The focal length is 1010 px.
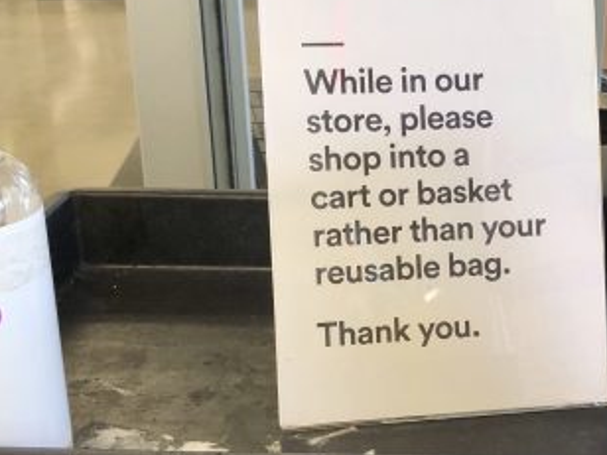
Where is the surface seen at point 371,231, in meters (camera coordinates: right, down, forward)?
(0.05, 0.00, 0.73)

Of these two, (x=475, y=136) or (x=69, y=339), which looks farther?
(x=69, y=339)

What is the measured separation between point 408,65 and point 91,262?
1.36ft

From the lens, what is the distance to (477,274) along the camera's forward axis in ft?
2.43

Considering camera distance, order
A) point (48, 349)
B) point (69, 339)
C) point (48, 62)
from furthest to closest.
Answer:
point (48, 62)
point (69, 339)
point (48, 349)

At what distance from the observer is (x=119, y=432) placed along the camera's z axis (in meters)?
0.73

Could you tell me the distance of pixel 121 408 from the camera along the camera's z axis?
2.49ft

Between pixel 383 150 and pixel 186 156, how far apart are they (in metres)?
1.20

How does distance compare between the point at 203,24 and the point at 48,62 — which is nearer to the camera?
the point at 203,24

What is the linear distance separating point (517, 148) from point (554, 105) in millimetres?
42

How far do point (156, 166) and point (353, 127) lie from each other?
1212 mm

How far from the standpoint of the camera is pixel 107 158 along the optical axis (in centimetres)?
344

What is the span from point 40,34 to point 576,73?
287cm

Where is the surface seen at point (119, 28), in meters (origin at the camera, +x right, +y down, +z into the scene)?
(-0.42, -0.46, 2.41)

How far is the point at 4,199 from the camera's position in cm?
68

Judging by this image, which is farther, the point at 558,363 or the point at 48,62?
the point at 48,62

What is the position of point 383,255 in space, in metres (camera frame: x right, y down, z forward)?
(0.06, 0.02, 0.74)

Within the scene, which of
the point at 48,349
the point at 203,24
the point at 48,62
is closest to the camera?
the point at 48,349

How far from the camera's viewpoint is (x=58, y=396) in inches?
26.7

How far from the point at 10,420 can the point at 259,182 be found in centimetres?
136

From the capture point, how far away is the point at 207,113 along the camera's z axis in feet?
6.09

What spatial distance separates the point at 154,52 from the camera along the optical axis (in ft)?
5.96

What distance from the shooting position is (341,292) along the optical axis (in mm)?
742
